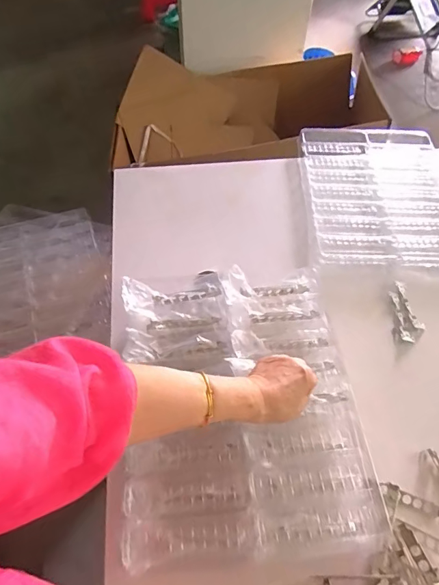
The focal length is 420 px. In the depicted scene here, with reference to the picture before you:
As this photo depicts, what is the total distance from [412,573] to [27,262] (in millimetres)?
973

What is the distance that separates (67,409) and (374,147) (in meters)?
0.990

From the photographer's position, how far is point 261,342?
0.685 m

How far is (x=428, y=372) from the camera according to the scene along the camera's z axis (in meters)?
0.780

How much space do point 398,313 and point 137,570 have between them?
24.18 inches

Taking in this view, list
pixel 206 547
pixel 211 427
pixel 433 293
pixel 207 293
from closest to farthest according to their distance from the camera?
pixel 206 547 → pixel 211 427 → pixel 207 293 → pixel 433 293

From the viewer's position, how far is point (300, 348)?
0.705 metres

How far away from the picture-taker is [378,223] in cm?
94.1

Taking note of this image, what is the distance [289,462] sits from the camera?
0.611 meters

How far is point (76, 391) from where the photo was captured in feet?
1.201

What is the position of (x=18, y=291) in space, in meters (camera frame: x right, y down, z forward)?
(-0.467, -0.004, 0.987)

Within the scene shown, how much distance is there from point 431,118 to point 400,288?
6.150 ft

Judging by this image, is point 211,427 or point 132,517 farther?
point 211,427

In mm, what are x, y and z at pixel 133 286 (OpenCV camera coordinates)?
(-146, -12, 721)

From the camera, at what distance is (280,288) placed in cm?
76.1

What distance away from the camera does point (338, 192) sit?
991 mm

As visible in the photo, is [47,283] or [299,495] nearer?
[299,495]

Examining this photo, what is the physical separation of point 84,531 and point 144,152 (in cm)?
132.4

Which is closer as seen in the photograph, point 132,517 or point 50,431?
point 50,431

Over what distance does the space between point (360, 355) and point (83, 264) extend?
0.692m

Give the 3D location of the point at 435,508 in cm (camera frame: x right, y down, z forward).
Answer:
(32.5, 32.3, 64.6)

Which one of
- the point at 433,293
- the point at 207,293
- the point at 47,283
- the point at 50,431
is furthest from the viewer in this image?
the point at 47,283

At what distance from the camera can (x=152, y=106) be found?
161.2 centimetres
